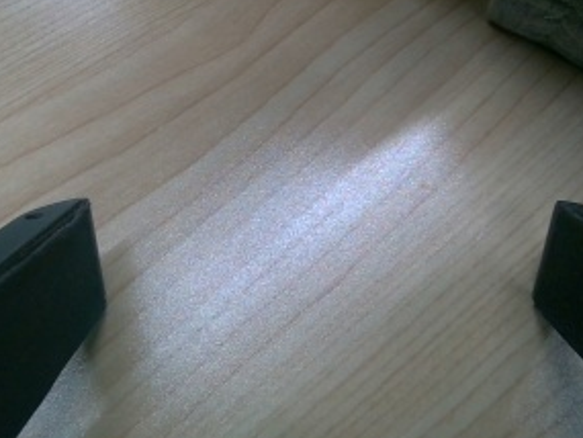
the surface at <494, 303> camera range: 9.7 centimeters.
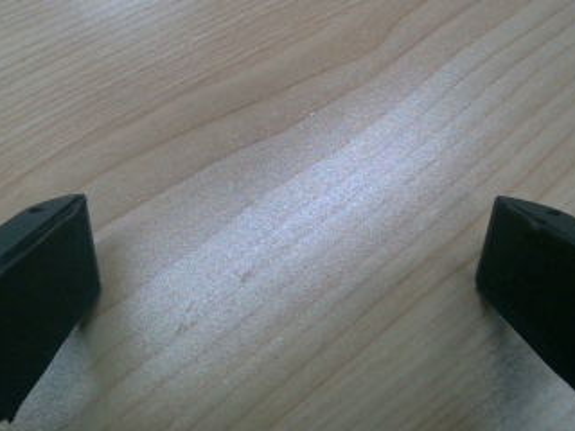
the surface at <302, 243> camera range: 10.1 centimeters.
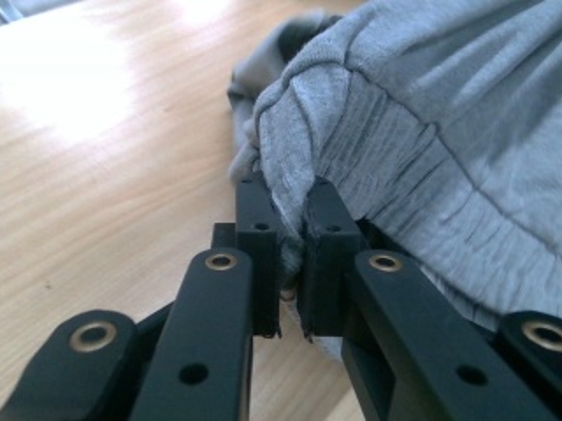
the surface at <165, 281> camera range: 21.9 centimeters.
